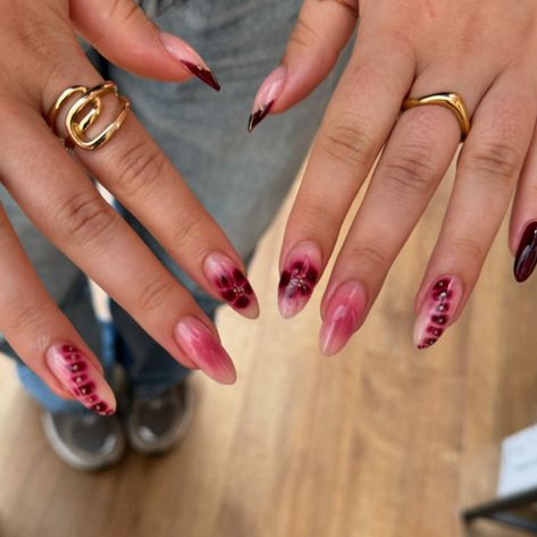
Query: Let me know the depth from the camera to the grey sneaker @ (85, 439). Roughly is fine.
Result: 118 cm
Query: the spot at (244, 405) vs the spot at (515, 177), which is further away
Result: the spot at (244, 405)
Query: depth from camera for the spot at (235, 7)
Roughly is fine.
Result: 74 cm
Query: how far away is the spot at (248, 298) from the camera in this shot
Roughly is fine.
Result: 66 cm
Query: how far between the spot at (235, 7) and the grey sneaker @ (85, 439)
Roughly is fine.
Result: 61 cm
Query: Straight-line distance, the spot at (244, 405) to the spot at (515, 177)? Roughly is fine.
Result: 66 cm
